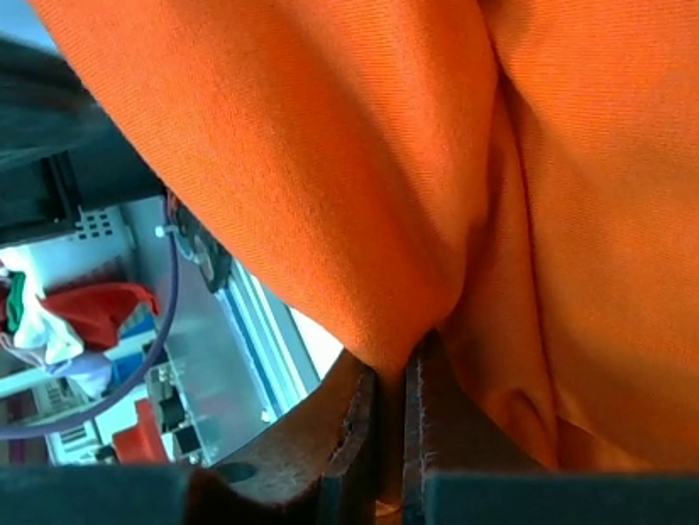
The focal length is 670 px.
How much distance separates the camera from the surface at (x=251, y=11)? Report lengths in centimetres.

11.7 centimetres

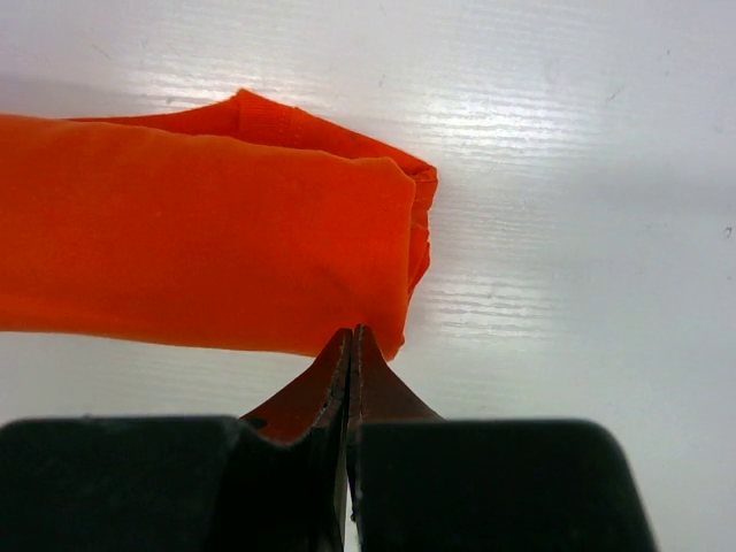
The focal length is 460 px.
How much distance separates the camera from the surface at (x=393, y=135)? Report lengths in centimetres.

18.5 centimetres

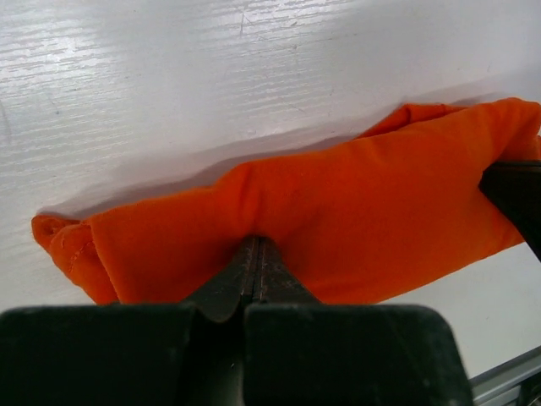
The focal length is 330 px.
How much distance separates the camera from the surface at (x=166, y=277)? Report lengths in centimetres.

13.2 centimetres

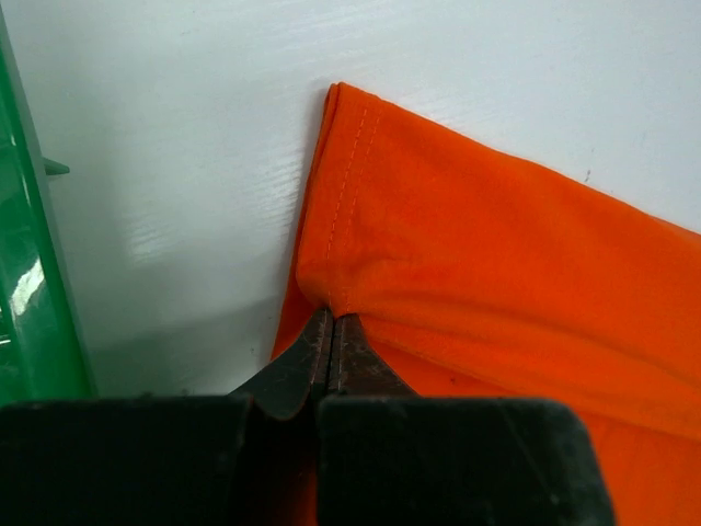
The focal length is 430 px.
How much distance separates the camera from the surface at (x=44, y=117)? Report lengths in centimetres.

13.2 centimetres

